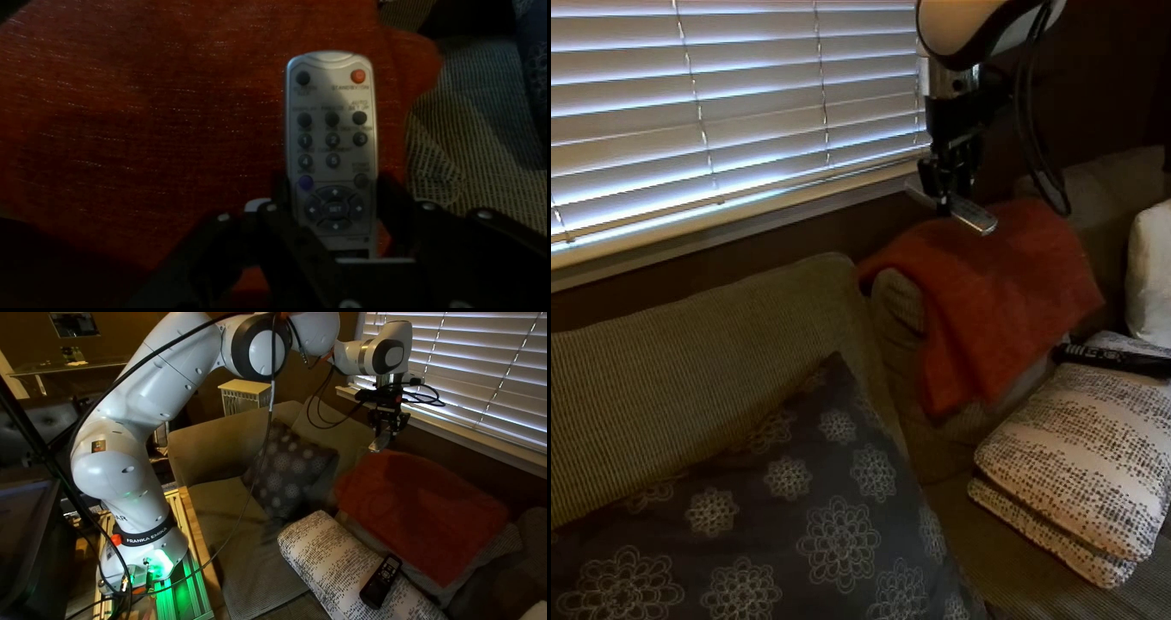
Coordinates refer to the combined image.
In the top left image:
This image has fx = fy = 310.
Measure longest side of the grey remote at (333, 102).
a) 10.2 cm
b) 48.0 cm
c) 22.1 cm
a
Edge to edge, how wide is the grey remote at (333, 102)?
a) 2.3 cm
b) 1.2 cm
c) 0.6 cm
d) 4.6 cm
d
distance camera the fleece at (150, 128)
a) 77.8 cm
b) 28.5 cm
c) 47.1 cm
b
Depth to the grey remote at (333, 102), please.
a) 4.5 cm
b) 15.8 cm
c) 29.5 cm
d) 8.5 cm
b
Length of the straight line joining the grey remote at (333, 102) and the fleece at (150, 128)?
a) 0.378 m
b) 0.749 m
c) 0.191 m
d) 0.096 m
c
